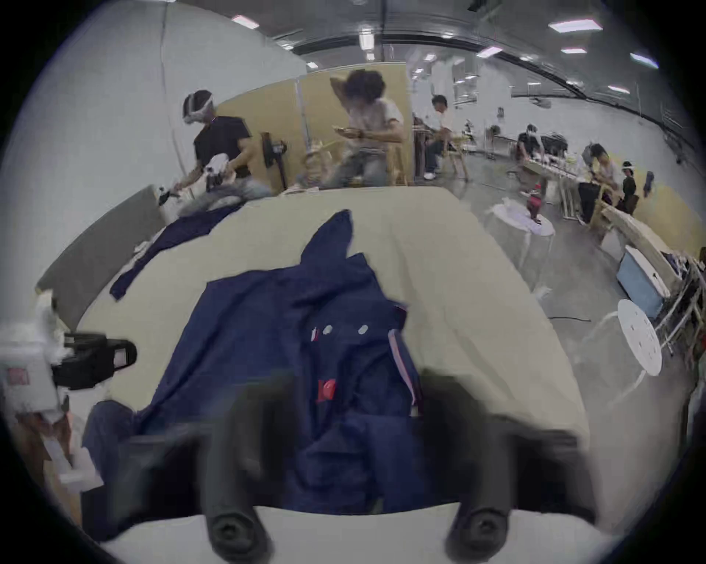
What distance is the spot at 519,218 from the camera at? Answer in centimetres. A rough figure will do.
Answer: 68 cm
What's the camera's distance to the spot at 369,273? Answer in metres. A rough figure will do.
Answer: 0.43 m
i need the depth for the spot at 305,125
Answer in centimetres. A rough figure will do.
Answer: 160 cm
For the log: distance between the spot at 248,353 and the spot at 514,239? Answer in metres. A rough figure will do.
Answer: 0.97 m
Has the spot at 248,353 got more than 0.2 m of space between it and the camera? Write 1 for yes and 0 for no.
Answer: 1
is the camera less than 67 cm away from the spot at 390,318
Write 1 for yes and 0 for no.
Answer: 1
